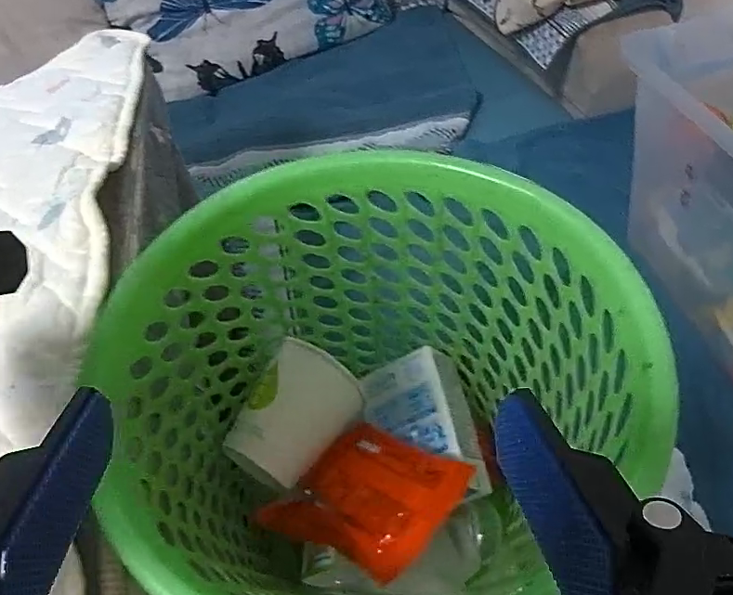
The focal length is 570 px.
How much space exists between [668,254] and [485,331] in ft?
1.05

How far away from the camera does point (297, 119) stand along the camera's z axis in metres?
0.94

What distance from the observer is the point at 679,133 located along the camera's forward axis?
0.47 m

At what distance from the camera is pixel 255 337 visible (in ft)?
1.20

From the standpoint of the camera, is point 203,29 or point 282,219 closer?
point 282,219

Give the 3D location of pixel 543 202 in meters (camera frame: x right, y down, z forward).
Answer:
(0.094, -0.048, 0.287)

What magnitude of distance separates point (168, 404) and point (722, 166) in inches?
18.59

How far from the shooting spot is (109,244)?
31.8 centimetres

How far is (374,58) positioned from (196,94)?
0.37 metres

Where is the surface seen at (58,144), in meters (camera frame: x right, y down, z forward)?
(-0.246, -0.121, 0.401)

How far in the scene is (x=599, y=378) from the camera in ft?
0.91

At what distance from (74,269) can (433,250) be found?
0.22m

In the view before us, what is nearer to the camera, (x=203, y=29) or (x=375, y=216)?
(x=375, y=216)

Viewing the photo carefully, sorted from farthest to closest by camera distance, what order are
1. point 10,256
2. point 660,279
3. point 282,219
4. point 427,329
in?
point 660,279 → point 427,329 → point 282,219 → point 10,256

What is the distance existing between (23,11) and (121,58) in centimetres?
71.2

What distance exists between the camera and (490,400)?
41.3cm

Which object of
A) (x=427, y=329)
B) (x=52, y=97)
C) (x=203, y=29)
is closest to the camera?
(x=427, y=329)

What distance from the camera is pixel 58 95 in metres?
0.47

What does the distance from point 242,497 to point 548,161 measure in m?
0.61

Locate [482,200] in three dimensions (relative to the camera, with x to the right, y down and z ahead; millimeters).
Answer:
(65, -52, 310)

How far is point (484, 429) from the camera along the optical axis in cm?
42.2

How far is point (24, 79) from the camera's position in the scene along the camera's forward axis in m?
0.52

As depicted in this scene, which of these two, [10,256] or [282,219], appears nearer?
[10,256]
